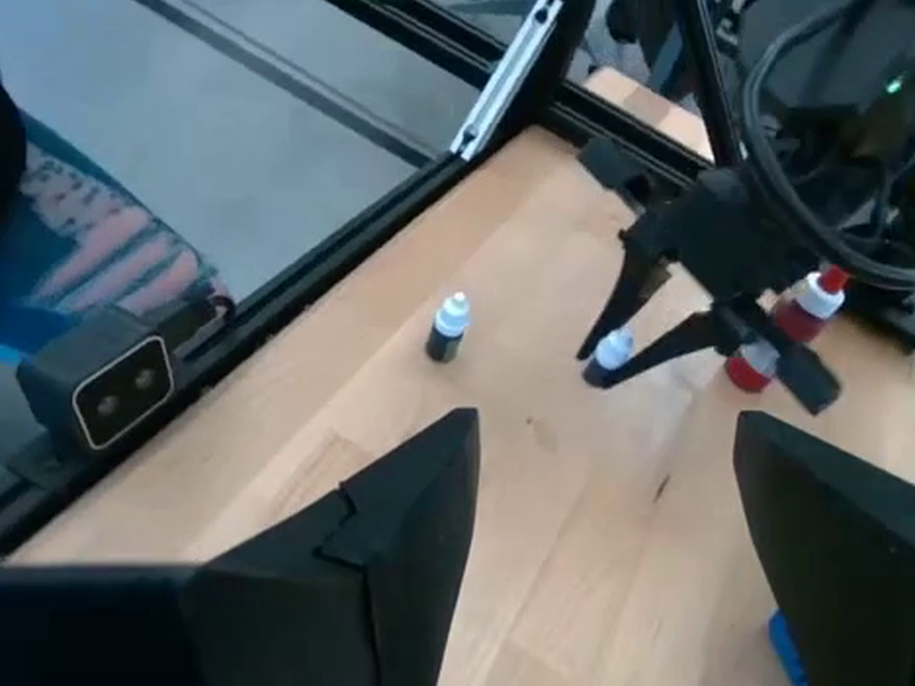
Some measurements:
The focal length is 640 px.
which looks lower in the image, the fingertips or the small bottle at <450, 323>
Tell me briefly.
In the image, the fingertips appear lower than the small bottle at <450, 323>.
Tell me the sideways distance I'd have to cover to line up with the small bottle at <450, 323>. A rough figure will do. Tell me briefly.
From here, 7 centimetres to the left.
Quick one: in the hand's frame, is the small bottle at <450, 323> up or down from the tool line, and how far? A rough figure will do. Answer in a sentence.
Move 7 centimetres down.
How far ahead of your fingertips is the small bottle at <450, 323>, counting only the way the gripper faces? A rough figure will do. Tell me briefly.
Around 24 centimetres forward.
